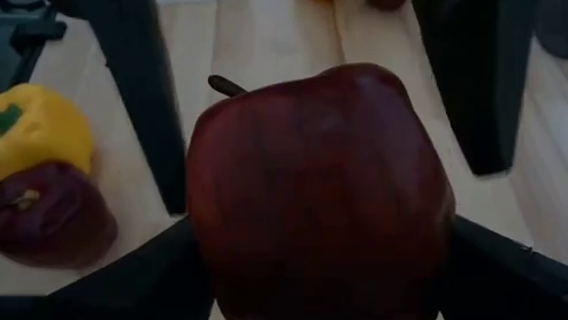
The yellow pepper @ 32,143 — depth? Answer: Roughly 0.260 metres.
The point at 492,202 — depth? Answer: Roughly 0.291 metres.
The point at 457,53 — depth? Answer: Roughly 0.106 metres.
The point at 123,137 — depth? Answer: Roughly 0.346 metres.
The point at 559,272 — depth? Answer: Roughly 0.066 metres.
